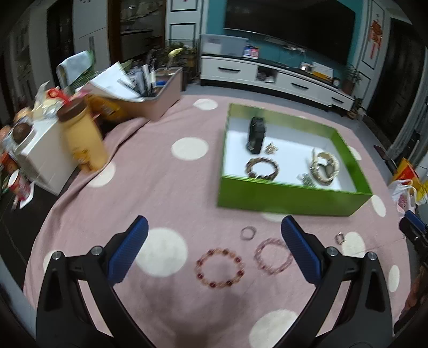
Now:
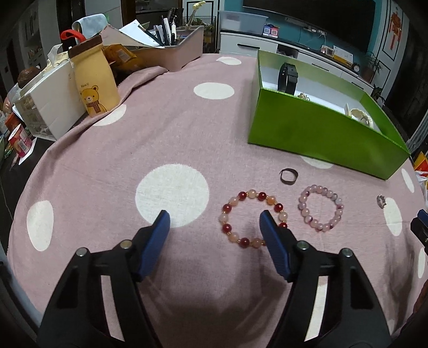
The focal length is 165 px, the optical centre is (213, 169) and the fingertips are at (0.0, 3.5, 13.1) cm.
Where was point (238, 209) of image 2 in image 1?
[208, 262]
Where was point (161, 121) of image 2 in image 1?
[146, 186]
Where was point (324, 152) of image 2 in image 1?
[282, 209]
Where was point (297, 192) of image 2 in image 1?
[255, 245]
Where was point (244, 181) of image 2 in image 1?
[213, 240]
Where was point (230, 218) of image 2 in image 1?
[203, 268]
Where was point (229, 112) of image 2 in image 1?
[202, 173]
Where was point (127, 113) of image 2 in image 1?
[116, 175]
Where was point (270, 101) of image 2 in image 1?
[230, 184]
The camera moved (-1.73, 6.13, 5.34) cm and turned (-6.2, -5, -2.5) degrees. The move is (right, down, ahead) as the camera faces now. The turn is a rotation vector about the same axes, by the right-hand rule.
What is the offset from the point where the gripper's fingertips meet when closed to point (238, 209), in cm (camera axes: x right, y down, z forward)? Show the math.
Match in image 1: (208, 262)
Lens distortion: too large to triangulate
Estimated depth: about 14.5 cm
Right of the camera = (x - centre x) * depth / focal length = (238 - 213) * 14.5 / 165 = 2.2 cm
Down from the camera = (y - centre y) * depth / focal length = (209 - 169) * 14.5 / 165 = 3.5 cm
From the fingertips = (right, down, depth) - fingertips = (2.2, 3.5, 14.5) - (0.0, 3.5, 13.1) = (2.2, 0.0, 1.4) cm
If I closed now, would that point be between the fingertips? maybe
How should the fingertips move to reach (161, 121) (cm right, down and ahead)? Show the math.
Match in image 1: (146, 186)
Lens distortion: too large to triangulate
Estimated depth: about 21.3 cm
Right of the camera: about -7.2 cm
Down from the camera: about -6.6 cm
From the fingertips = (right, down, depth) - fingertips = (-7.2, -6.6, 21.3) - (0.0, 3.5, 13.1) = (-7.2, -10.1, 8.2) cm
If I closed now, would that point be between the fingertips? no
